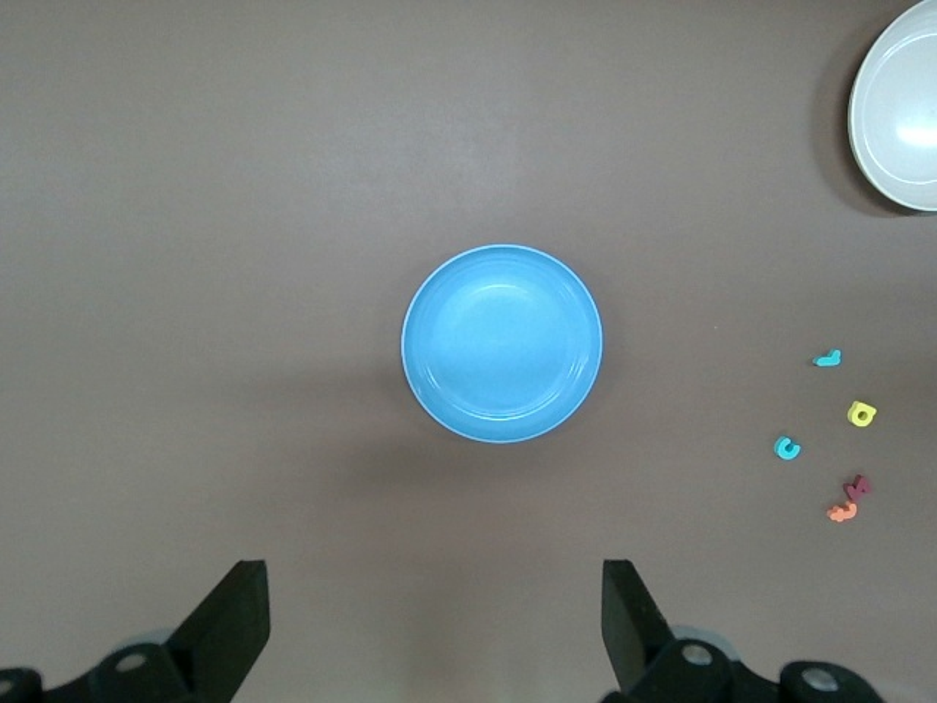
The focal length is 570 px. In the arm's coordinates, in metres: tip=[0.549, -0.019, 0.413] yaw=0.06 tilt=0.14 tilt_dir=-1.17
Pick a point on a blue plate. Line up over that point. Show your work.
Blue plate: at (502, 325)
Where the gripper would land: (443, 331)
Offset right in the image ≈ 0.059 m
Offset up in the image ≈ 0.004 m
Image right, in the arm's axes = (cos(yaw), sin(yaw)) = (cos(0.06), sin(0.06)) = (0.998, 0.060)
Image up, in the arm's axes = (-sin(yaw), cos(yaw)) = (-0.060, 0.998)
Move = offset right × image right + offset up × image up = 0.059 × (0.998, 0.060) + 0.004 × (-0.060, 0.998) = (0.059, 0.008) m
Goal = tip + move = (0.549, -0.019) + (0.059, 0.008) = (0.608, -0.011) m
Distance to move = √(0.059² + 0.008²) = 0.060 m
Lined up to begin with (within 0.02 m)? 0.060 ≥ 0.02, so no
